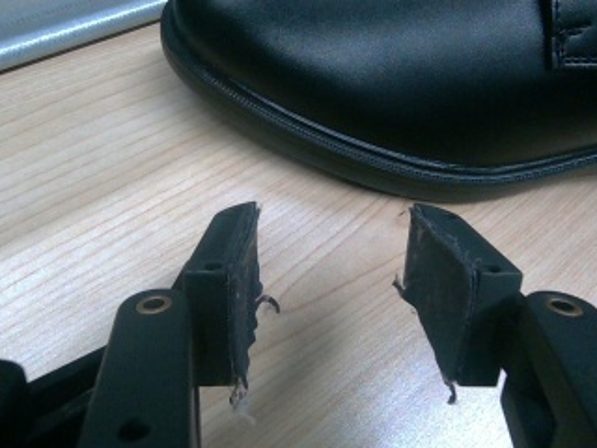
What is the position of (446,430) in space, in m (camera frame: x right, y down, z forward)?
(0.046, 0.064, 0.125)

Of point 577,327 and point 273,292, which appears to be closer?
point 577,327

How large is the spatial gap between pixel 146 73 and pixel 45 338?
4.74 inches

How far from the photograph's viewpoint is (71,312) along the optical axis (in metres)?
0.130

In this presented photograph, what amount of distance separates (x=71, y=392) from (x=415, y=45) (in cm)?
13.3

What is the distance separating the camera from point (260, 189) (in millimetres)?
161

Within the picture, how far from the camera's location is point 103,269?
0.138 meters

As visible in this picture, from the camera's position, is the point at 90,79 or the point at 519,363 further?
the point at 90,79

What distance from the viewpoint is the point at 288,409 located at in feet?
0.403

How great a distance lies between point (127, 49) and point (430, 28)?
13.8 centimetres

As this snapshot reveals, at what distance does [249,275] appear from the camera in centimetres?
9.1

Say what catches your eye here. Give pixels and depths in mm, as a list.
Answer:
- shoe (422,75): 134 mm

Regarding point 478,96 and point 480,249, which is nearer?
point 480,249

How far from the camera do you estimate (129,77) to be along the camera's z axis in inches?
7.18

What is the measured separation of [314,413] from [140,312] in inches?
2.97

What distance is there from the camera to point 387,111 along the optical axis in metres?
0.138

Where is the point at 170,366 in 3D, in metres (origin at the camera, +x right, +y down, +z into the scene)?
(-0.018, 0.021, 0.058)

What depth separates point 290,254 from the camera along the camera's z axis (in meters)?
0.148
